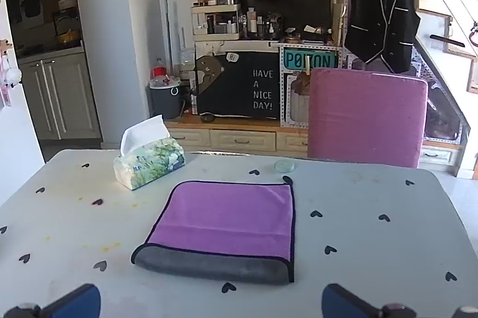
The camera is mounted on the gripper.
What's the end-to-end length of the tissue box at [151, 160]? [inches] Return JSON.
Answer:
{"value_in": 7.4}
To grasp the tissue box at [151, 160], what opening width is needed? [inches] Return JSON.
Answer:
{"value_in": 3.6}
Depth to the tissue box at [151, 160], please. [inches] Return JSON.
Answer:
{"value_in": 33.2}
